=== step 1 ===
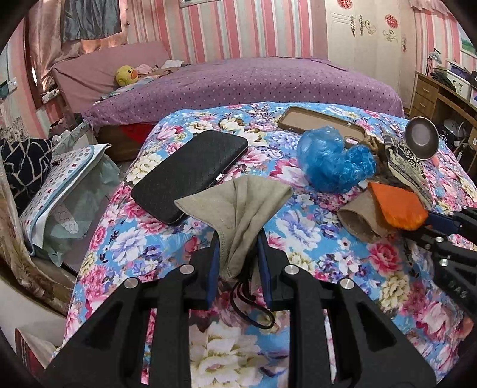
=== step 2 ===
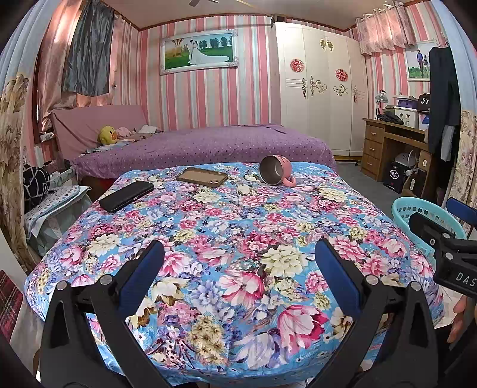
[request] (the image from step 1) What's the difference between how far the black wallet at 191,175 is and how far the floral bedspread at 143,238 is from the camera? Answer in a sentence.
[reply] It's 4.1 cm deeper.
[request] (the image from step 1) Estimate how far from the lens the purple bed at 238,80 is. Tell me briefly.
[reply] Around 78.1 cm.
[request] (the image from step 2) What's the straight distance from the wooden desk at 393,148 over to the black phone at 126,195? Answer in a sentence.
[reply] They're about 249.6 cm apart.
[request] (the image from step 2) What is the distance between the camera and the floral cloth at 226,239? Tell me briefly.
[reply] Estimated at 28.5 cm.
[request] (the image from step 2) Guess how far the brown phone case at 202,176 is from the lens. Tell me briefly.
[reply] Estimated at 52.9 cm.
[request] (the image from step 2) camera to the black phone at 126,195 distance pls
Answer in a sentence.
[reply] I'd estimate 40.5 cm.
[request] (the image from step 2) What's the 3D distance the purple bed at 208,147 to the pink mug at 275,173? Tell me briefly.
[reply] 74.2 cm
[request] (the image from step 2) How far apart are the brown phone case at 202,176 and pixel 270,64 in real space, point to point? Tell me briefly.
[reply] About 292.7 cm.
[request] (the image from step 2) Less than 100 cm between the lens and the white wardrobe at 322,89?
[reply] no
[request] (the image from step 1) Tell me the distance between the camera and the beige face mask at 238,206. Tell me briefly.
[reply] Looks like 12.2 cm.
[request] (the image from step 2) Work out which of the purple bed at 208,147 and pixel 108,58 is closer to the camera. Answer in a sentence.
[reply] The nearer one is the purple bed at 208,147.
